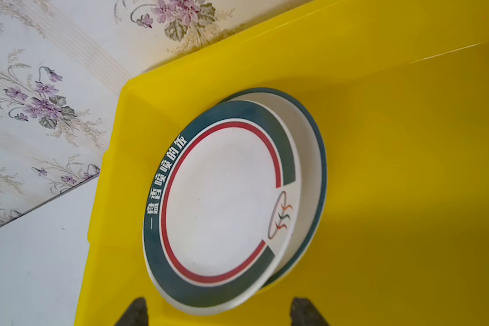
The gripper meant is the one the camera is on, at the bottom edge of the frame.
Measured at the fingertips, my distance to the green-rimmed plate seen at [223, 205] is 16 cm.
For the fingertips to be even with the plastic bin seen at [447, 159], the arm must advance 13 cm.
With the gripper as reference, the plastic bin sits to the right.
